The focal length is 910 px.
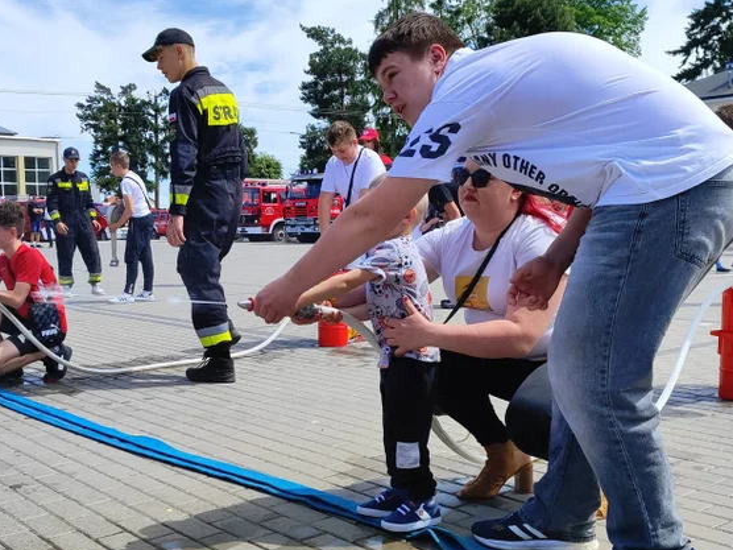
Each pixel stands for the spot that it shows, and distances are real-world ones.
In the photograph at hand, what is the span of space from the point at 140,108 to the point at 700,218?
2803 inches

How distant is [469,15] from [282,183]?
19320 mm

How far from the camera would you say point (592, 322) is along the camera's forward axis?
2.48 meters

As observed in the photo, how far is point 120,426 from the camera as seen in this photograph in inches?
200

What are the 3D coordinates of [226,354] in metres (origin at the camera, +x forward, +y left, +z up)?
(6.45, 1.01, -0.57)

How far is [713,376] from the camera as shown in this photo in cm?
652

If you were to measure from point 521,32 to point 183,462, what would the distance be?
39.0m

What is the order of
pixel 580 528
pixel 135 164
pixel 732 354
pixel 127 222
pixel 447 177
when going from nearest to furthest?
1. pixel 447 177
2. pixel 580 528
3. pixel 732 354
4. pixel 127 222
5. pixel 135 164

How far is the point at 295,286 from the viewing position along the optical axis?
258 cm

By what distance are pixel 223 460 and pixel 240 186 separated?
279 centimetres

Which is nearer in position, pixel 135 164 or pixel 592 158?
pixel 592 158

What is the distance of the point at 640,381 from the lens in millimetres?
2497

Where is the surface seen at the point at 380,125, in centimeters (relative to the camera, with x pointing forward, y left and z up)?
(5090, -75, 829)

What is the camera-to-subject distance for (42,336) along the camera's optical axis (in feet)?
20.9

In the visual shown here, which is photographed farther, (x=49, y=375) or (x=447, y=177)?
(x=49, y=375)

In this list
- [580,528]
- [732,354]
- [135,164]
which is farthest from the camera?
[135,164]

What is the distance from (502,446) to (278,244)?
29775mm

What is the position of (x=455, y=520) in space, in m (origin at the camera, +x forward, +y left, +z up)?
(3.52, -0.35, -0.96)

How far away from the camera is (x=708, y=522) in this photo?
11.3 ft

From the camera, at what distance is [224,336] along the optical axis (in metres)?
6.36

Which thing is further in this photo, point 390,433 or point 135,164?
point 135,164

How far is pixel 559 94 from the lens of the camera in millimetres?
2427

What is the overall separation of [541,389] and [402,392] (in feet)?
1.68
